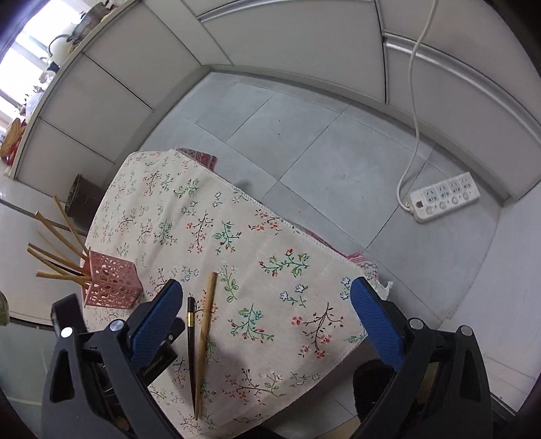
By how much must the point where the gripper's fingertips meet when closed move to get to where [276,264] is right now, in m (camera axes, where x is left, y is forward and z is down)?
(-0.009, 0.094, 0.008)

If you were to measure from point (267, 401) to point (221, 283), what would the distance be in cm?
16.1

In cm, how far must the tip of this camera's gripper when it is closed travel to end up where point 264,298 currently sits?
9.9

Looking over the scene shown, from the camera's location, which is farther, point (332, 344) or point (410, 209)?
point (410, 209)

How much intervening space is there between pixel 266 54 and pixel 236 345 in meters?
0.823

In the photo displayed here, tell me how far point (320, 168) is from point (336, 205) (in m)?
0.116

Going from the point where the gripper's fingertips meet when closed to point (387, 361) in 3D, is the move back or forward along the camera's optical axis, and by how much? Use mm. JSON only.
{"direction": "back", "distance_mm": 68}

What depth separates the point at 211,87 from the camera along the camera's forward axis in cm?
94.8

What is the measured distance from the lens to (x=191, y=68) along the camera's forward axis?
3.116 feet

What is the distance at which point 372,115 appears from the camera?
1.683ft

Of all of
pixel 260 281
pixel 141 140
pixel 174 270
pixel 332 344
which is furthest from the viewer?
pixel 141 140

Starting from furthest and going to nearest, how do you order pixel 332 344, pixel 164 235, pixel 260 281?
pixel 164 235, pixel 260 281, pixel 332 344

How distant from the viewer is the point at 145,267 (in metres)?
0.313

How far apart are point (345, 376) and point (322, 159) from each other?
55.6 centimetres

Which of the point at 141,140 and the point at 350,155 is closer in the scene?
the point at 350,155

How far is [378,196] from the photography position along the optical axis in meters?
0.449

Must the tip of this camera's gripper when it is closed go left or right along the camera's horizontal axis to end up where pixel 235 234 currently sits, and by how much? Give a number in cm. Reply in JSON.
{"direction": "left", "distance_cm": 3.9}

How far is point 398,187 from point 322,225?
0.213 m

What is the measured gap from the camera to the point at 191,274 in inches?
10.58

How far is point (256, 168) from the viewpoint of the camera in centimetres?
62.6

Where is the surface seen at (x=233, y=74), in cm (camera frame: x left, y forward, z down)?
(17.9, 90.7, -80.7)

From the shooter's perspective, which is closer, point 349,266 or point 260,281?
point 349,266

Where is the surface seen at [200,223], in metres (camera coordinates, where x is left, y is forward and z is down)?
(0.095, 0.290, 0.000)

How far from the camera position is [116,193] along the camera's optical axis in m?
0.447

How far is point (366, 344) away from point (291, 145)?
22.60 inches

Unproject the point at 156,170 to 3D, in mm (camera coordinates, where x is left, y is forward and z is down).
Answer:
(234, 388, -113)

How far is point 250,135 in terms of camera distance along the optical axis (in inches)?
26.85
